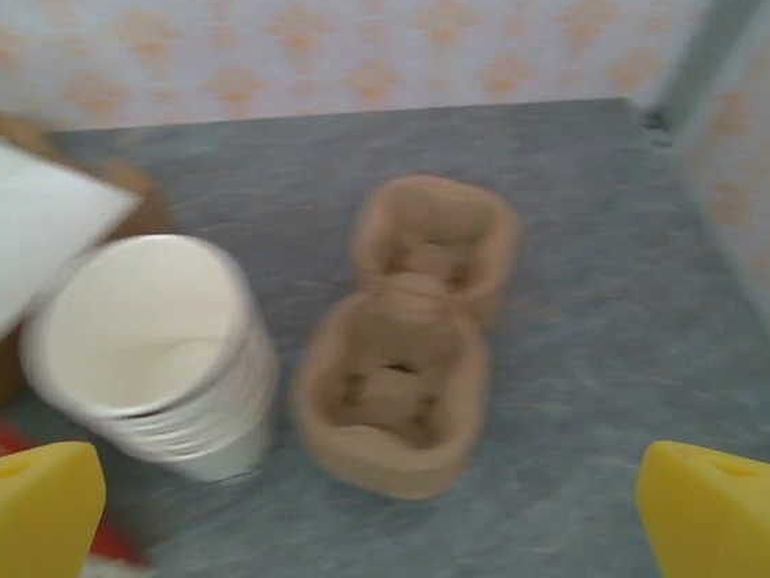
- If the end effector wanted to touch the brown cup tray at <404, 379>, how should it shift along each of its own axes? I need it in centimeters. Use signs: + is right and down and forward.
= (+2.3, +14.7, +21.3)
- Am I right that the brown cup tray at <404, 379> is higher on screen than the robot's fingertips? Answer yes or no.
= Yes.
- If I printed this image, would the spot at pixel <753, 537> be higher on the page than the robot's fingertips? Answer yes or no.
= No.
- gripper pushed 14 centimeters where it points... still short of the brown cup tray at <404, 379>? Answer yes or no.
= Yes.
